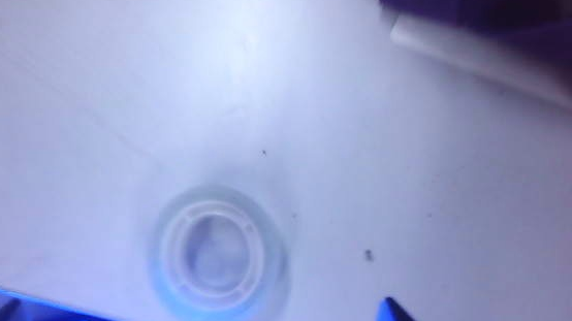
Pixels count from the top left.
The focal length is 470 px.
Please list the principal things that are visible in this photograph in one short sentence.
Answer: A round, ring-shaped object, a pale elongated object at the upper right and a few small dark specks are visible on a pale surface.
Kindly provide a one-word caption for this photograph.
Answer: Ring
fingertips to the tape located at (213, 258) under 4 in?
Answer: Yes
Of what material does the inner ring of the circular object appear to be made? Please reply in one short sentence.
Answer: The inner ring appears to be made of pale plastic.
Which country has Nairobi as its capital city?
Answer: Kenya
